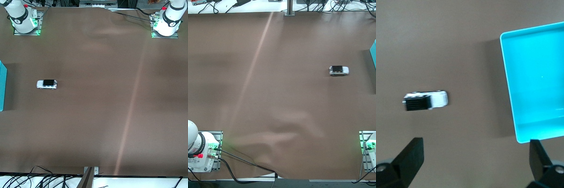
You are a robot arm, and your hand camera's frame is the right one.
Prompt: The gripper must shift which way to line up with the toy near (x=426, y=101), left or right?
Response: Left

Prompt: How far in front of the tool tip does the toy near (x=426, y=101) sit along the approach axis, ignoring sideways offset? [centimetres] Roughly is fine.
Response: 39 centimetres

